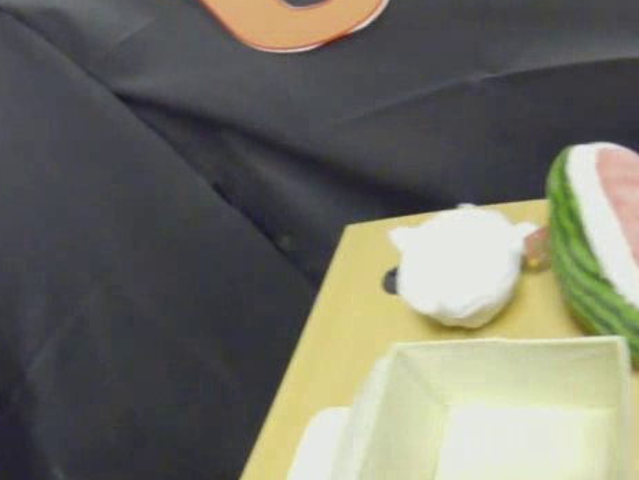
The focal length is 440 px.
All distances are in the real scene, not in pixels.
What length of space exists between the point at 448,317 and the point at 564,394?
182 millimetres

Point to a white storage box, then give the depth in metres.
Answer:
(480, 479), 0.354 metres

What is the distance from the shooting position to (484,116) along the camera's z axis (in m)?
0.662

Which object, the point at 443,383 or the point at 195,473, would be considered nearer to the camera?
the point at 443,383

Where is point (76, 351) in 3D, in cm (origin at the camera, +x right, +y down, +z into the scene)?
(-48.2, 23.0, 75.6)

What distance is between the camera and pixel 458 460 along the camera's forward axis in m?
0.383

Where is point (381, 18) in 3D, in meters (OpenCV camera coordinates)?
(0.094, -0.395, 0.588)

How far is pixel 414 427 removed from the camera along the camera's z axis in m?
0.366

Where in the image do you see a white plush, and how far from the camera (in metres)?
(458, 266), 0.490 metres

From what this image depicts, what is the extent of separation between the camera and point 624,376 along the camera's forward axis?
23.8 centimetres

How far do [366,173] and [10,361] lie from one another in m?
0.796

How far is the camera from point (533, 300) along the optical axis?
1.667 feet

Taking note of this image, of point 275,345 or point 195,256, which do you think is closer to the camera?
point 195,256

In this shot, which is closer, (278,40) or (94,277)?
(278,40)

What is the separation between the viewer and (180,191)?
2.928 ft

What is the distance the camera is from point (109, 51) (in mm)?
722

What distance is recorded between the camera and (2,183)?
66.1 cm

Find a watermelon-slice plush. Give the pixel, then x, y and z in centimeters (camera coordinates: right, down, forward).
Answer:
[624,252], at (28.2, -0.6, 34.2)

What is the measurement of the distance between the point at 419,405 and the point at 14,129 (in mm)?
840

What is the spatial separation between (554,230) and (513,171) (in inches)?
12.63
